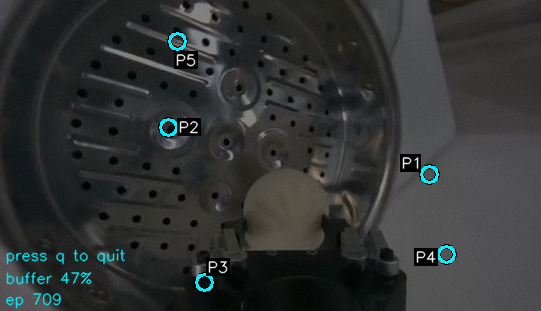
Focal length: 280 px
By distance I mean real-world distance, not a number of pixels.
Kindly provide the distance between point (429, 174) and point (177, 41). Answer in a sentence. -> Point (429, 174) and point (177, 41) are 57.9 centimetres apart.
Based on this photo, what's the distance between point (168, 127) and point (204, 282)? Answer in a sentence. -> A string stretched from point (168, 127) to point (204, 282) would measure 14.4 centimetres.
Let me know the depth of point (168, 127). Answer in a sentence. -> The camera sees point (168, 127) at a depth of 24.0 centimetres.
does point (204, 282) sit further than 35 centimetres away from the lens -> No
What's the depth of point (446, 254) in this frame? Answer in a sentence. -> Relative to the camera, point (446, 254) sits at a depth of 42.6 centimetres.
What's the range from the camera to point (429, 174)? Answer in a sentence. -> Point (429, 174) lies at roughly 60.5 centimetres from the camera.
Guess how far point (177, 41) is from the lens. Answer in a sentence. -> In this image, the depth of point (177, 41) is roughly 23.4 centimetres.
